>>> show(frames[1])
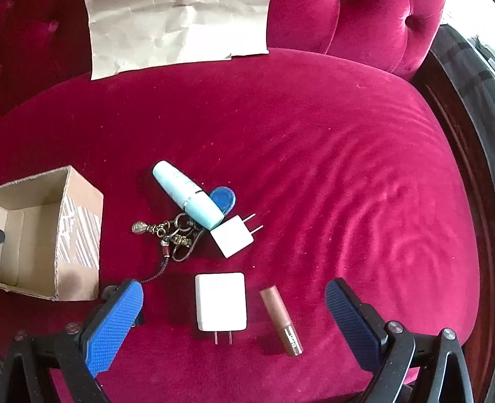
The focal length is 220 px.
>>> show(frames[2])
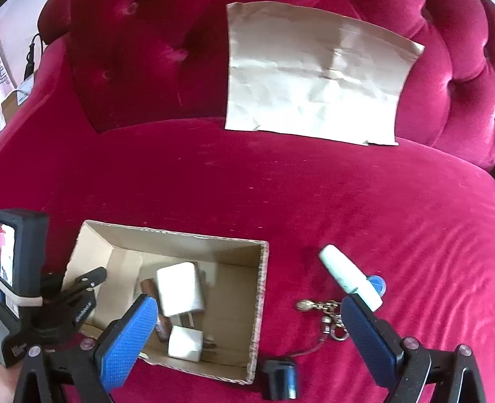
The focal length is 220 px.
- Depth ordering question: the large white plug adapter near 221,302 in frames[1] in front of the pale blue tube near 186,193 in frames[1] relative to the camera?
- Yes.
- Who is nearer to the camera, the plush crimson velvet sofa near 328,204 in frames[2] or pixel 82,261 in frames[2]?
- Pixel 82,261 in frames[2].
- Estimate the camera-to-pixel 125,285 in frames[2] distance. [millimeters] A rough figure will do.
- 226 millimeters.
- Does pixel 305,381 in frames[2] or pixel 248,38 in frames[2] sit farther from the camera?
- Pixel 248,38 in frames[2].
